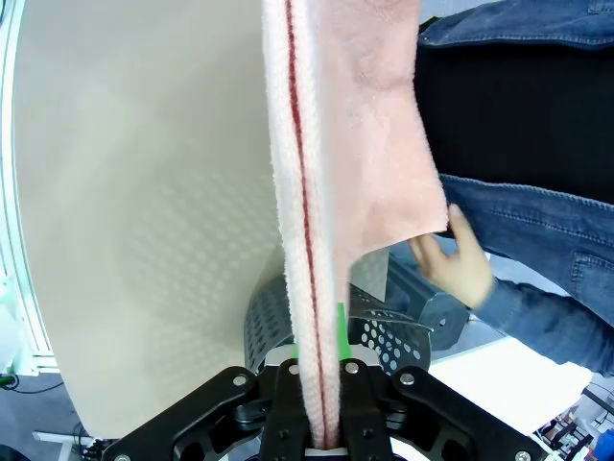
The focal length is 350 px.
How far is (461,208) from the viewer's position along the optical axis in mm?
413

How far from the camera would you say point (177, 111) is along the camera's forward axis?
0.435 meters

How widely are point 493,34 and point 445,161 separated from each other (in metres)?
0.175

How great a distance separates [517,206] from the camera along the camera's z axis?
33.0cm

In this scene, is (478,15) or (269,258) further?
(269,258)

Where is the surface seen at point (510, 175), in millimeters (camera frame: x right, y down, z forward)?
(219, -67, 327)

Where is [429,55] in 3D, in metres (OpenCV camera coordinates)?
(0.167, -0.249, 0.412)

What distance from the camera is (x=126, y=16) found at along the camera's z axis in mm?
373

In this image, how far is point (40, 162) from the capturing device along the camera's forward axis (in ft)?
1.280

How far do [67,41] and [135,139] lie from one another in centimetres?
19.4

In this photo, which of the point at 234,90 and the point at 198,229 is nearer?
the point at 234,90

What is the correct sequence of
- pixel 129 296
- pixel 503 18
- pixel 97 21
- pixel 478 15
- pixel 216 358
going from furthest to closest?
pixel 216 358 → pixel 129 296 → pixel 97 21 → pixel 478 15 → pixel 503 18

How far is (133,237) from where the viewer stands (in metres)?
0.462

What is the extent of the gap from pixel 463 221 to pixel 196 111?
0.380 m

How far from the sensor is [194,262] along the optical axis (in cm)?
49.8

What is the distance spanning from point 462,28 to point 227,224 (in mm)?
420

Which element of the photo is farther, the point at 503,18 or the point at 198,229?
the point at 198,229

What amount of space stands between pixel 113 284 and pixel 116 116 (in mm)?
248

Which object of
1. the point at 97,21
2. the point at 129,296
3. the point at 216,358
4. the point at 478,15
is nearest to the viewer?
the point at 478,15

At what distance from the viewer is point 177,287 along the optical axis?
1.643 feet

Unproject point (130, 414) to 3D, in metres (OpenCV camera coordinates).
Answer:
(-0.330, 0.331, 0.532)

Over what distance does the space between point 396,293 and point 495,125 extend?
1.119 metres

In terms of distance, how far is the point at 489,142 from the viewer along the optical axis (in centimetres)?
34.4
